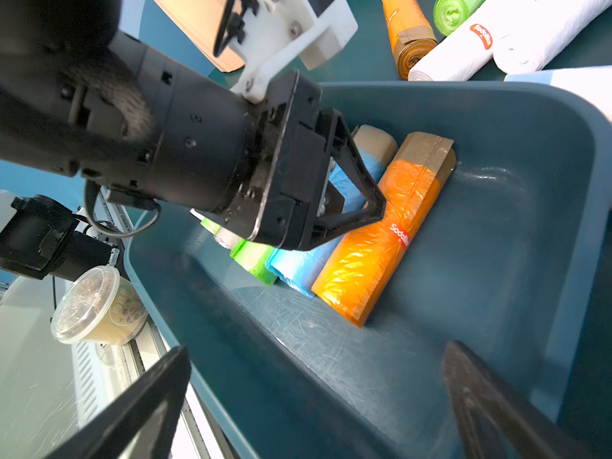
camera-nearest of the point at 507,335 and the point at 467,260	the point at 507,335
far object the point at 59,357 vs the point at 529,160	the point at 59,357
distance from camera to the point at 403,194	19.4 cm
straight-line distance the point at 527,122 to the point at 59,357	57.2 cm
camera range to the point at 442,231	20.7 cm
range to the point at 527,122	16.3 cm
